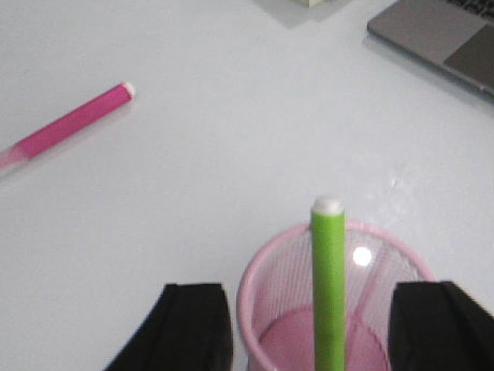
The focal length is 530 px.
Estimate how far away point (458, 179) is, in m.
0.399
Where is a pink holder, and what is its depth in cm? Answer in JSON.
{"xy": [275, 289], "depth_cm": 27.1}
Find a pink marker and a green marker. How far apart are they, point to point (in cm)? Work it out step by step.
Pink marker: pixel (15, 157), depth ≈ 37.8 cm
Green marker: pixel (328, 219), depth ≈ 23.2 cm
Gap across the image ≈ 21.6 cm
Depth gap = 37.8 − 23.2 = 14.6 cm
Distance = √(gap across the image² + depth gap²) = √(21.6² + 14.6²) = 26.1 cm
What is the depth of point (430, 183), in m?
0.395
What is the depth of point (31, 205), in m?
0.361
